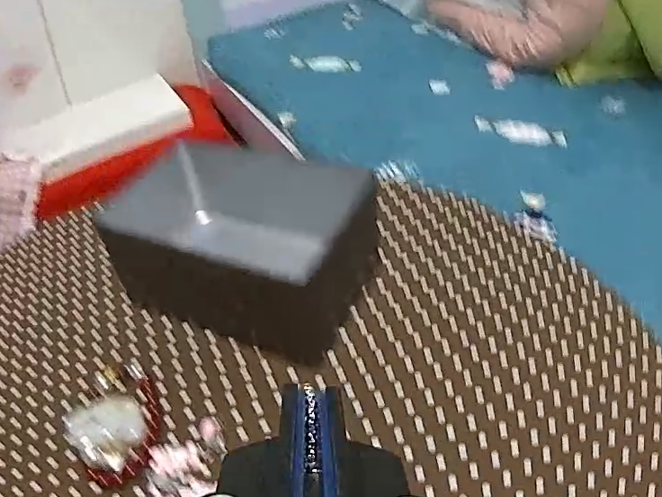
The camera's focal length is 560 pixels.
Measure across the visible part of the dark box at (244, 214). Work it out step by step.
True span ≈ 11.2 cm
Edge pixels: (204, 326), (267, 153)
Span in pixels = √((267 − 204)² + (326 − 153)²) = 184 px
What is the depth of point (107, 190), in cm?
123.6
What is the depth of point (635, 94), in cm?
104.4
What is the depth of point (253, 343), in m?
0.311
